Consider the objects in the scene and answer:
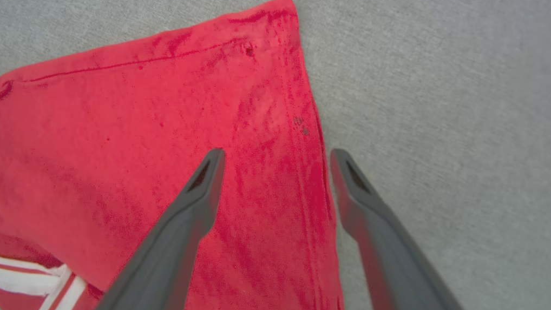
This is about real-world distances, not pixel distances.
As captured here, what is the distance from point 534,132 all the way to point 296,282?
0.654ft

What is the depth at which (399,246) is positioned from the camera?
2.77 inches

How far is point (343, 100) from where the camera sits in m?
0.179

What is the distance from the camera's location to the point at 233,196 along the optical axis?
177 mm

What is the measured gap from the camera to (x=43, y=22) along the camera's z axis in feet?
0.581

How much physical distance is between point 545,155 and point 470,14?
0.115m

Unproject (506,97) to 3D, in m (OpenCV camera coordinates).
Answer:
(0.166, -0.041, 0.185)

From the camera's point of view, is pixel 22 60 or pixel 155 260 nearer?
pixel 155 260

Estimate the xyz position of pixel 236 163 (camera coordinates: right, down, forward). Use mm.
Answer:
(-26, 5, 177)

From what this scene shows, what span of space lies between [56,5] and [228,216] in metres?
0.196

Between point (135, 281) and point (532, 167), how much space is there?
24.9 cm

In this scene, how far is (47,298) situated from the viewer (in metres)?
0.157

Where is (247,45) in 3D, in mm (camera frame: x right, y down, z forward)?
(-19, -74, 175)

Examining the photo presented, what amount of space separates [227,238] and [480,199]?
6.92 inches

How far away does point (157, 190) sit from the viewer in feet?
0.573

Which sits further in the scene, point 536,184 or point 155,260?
point 536,184

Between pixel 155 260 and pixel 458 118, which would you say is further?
pixel 458 118

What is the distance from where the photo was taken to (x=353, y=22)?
0.595ft

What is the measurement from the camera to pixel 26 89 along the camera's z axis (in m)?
0.174

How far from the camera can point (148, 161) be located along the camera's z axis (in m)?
0.175

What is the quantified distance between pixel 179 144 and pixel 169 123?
0.053 ft
